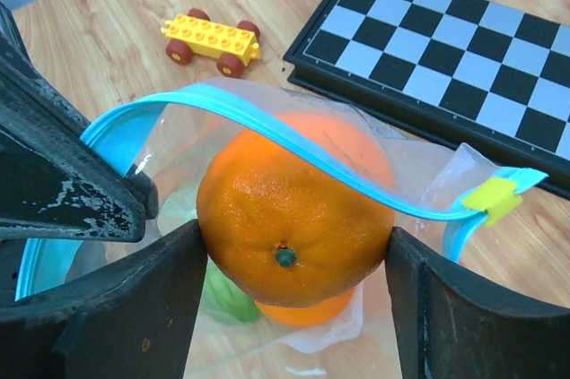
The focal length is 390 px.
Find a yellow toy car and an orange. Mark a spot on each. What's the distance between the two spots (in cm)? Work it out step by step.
Yellow toy car: at (208, 39), depth ≈ 41.0 cm
Orange: at (293, 224), depth ≈ 11.8 cm
Gap across the image ≈ 19.7 cm
Depth gap = 41.0 - 11.8 = 29.2 cm
Total distance = √(gap across the image² + depth gap²) = √(19.7² + 29.2²) = 35.2 cm
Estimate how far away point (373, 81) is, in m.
0.367
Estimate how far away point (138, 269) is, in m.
0.095
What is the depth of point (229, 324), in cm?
33.1
